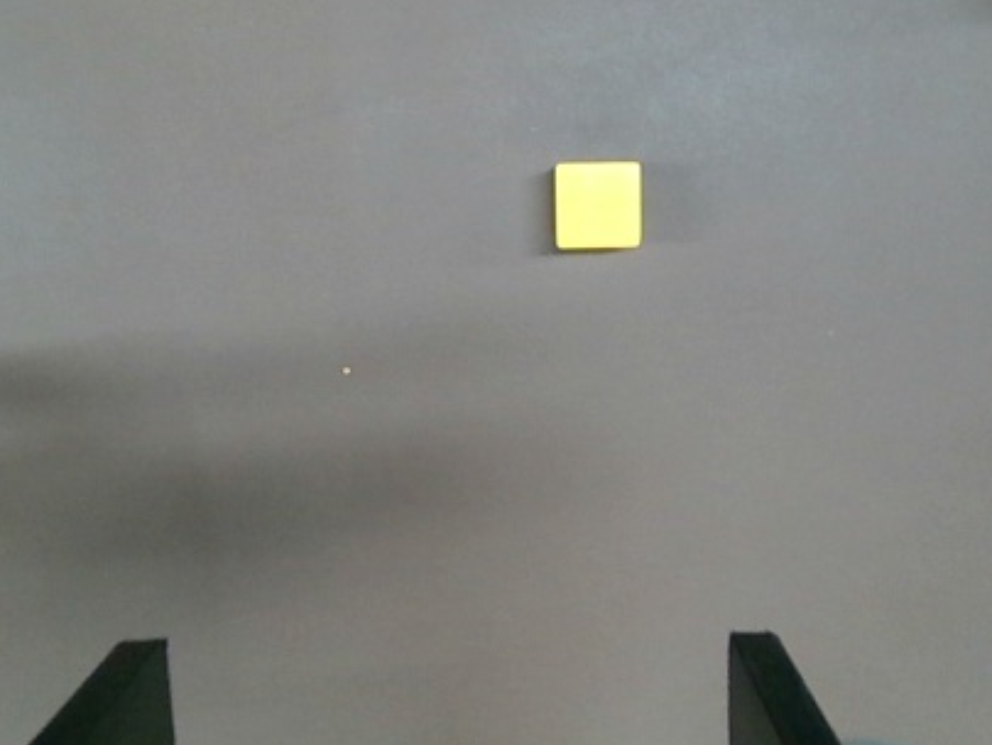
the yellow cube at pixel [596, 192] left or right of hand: Right
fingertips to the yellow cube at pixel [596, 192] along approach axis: 40.5 cm
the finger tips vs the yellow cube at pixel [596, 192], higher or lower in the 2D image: Lower
